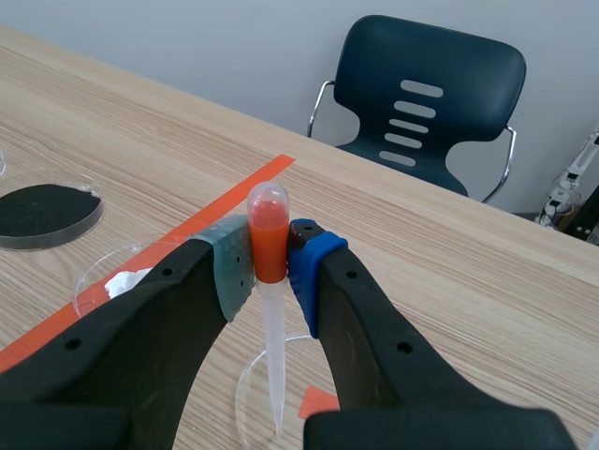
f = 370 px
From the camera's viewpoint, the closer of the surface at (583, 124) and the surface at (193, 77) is the surface at (193, 77).
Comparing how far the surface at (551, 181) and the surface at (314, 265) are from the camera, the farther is the surface at (551, 181).
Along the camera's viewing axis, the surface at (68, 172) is 33.8 centimeters out.
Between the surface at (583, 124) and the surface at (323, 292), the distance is 165.7 centimeters.
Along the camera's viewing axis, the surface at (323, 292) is 9.1 centimeters out.
